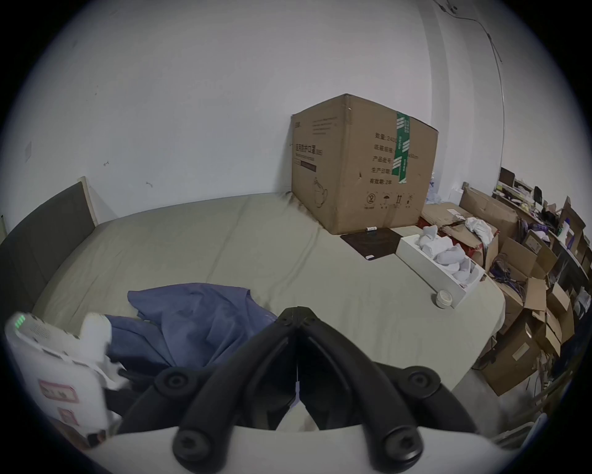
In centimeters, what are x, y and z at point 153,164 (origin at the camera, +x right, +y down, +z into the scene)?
(-86.3, -44.0, 77.1)

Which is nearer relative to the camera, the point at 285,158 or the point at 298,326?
the point at 298,326

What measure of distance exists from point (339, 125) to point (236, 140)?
666 millimetres

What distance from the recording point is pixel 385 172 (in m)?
0.571

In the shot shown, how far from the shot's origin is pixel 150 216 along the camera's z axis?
30.56 inches

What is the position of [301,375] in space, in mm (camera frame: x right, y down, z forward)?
(3, 84, 85)

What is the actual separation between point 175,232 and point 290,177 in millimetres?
769

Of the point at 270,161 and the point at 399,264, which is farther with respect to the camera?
the point at 270,161

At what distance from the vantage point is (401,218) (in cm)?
72.0

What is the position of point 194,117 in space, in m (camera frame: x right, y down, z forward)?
(-0.579, -0.681, 0.736)

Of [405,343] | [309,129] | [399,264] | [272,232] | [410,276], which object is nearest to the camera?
[405,343]

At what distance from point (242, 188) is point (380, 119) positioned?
854 mm

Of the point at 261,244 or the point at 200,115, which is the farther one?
the point at 200,115

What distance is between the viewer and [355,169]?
0.536 meters

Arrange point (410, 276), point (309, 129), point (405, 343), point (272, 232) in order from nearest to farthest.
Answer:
point (405, 343)
point (410, 276)
point (272, 232)
point (309, 129)

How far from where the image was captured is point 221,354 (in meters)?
0.240

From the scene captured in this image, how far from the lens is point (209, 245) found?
0.548 meters

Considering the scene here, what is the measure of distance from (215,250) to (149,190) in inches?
31.82

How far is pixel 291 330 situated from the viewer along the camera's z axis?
0.083 metres

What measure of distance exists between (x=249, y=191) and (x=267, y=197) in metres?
0.155

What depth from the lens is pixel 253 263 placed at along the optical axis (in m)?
0.482

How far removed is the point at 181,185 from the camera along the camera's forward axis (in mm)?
899

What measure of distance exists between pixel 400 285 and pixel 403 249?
0.150 meters
